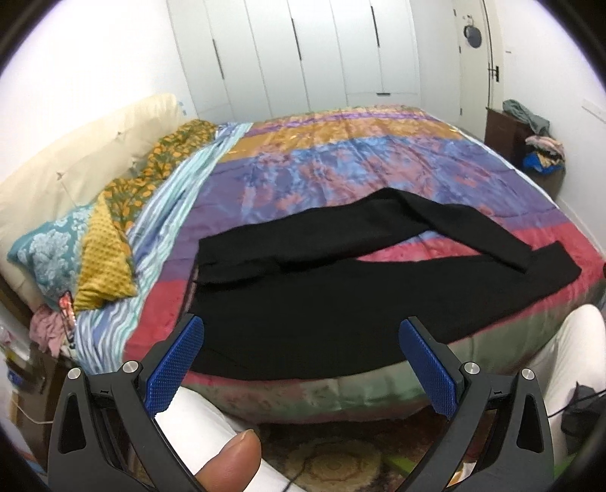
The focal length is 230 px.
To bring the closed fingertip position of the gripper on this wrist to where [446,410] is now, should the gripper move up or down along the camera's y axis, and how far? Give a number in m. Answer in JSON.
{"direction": "down", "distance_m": 0.022}

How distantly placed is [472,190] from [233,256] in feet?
2.237

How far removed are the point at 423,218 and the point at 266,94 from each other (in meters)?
2.153

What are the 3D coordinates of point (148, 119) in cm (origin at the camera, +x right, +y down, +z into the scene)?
(-91.5, -79.2, 102.7)

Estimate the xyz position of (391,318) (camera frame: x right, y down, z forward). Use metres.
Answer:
(0.138, 0.103, 0.324)

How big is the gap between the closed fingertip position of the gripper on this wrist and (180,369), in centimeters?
7.3

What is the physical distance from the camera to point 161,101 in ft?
3.788

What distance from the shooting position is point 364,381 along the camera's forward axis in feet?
0.895

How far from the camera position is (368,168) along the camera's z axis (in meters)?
0.705

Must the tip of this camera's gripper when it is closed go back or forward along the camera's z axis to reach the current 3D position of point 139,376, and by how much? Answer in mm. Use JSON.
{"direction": "back", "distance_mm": 72}

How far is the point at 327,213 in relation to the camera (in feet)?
1.842

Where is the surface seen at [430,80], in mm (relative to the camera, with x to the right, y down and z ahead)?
(1577, -2046, 1907)

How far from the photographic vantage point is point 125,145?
85.0 cm

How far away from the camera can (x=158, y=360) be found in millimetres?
69

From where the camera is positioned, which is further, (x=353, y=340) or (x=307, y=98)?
(x=307, y=98)

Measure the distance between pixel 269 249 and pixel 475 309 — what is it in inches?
16.16

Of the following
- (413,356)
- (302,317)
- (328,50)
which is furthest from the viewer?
(328,50)

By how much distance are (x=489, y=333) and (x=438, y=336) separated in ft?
0.322

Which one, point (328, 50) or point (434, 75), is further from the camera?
point (434, 75)

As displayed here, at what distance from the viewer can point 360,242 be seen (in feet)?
1.513

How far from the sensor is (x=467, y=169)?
613mm

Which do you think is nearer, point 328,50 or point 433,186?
point 433,186

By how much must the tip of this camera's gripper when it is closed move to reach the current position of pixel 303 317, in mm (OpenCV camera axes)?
(6, 72, 230)

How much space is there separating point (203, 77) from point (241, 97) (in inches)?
18.74

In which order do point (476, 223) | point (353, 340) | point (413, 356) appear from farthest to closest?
1. point (476, 223)
2. point (353, 340)
3. point (413, 356)

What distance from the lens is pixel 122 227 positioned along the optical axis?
57.6 cm

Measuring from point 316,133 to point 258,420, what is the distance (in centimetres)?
115.9
